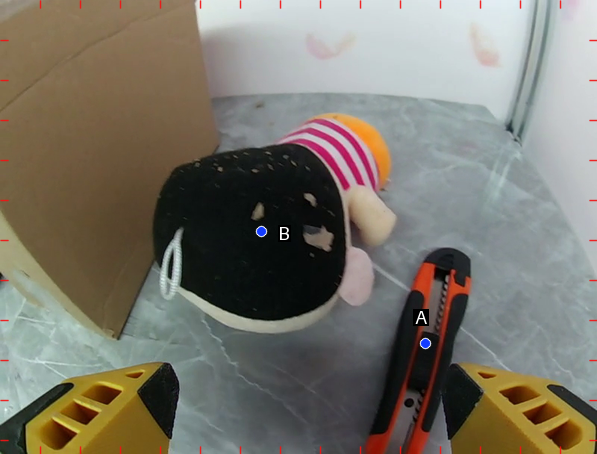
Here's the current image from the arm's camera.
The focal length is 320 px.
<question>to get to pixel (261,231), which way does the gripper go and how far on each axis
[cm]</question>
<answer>1.9 cm left, then 3.1 cm up, then 4.5 cm forward.</answer>
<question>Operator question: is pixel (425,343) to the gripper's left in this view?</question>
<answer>No.</answer>
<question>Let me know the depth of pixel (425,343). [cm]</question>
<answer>15.4 cm.</answer>
